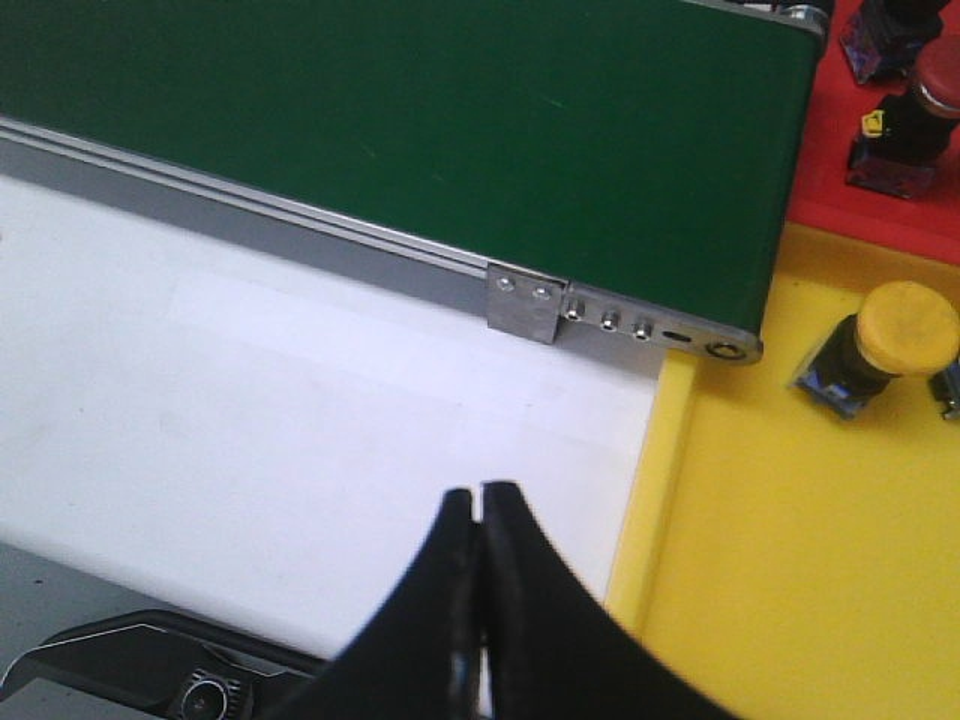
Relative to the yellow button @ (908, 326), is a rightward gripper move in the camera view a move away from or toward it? Toward
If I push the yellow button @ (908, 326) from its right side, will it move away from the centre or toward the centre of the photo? Toward the centre
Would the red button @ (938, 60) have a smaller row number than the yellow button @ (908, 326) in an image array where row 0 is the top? Yes
